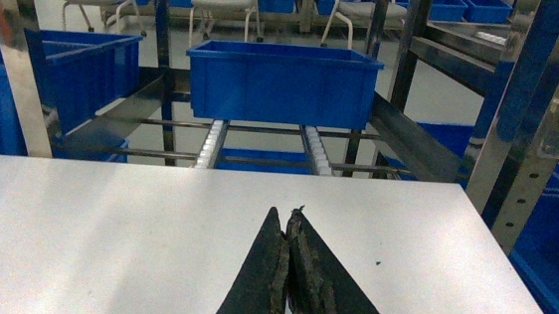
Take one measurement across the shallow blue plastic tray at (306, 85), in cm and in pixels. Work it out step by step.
True size ~ 44.5 cm
Edges: (191, 77), (373, 90)
Apparent size = sqrt((373 - 191)**2 + (90 - 77)**2) = 182 px
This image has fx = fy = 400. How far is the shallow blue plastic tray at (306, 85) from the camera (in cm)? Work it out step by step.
Distance = focal length * true size / apparent size = 400 * 44.5 / 182 = 97.8 cm
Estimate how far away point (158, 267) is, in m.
0.428
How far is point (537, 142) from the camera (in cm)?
57.1
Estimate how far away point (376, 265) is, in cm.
44.1
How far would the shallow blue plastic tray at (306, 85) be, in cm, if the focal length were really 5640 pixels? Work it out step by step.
Distance = focal length * true size / apparent size = 5640 * 44.5 / 182 = 1379.0 cm
